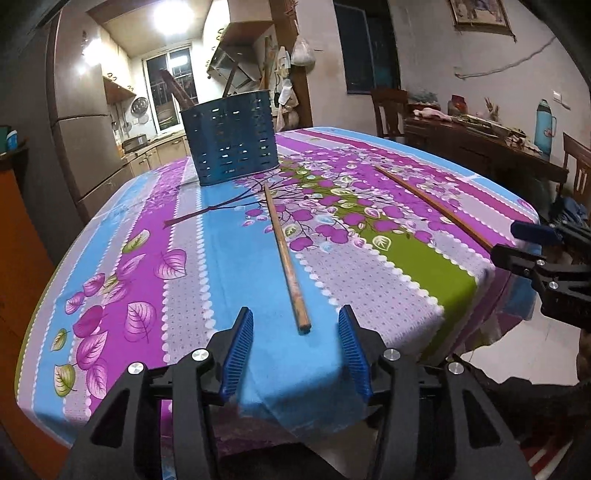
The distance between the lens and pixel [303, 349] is 119 millimeters.
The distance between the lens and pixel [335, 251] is 183 millimeters.
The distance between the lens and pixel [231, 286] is 165 millimeters.
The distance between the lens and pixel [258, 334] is 130 millimeters.
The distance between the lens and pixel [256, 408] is 96 millimeters.
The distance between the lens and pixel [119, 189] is 553 millimeters.
